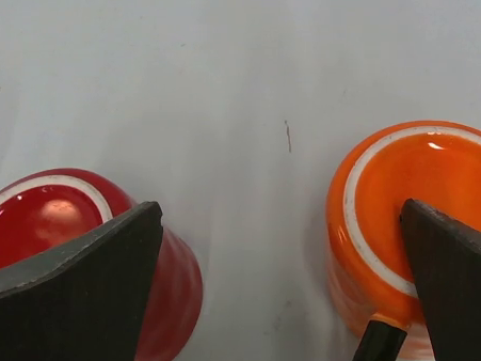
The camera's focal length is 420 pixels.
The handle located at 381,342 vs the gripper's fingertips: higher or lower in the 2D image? lower
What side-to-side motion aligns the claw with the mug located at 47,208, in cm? left by 10.1
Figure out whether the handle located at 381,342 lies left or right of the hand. right
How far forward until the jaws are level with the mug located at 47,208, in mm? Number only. 17
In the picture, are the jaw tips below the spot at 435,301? no
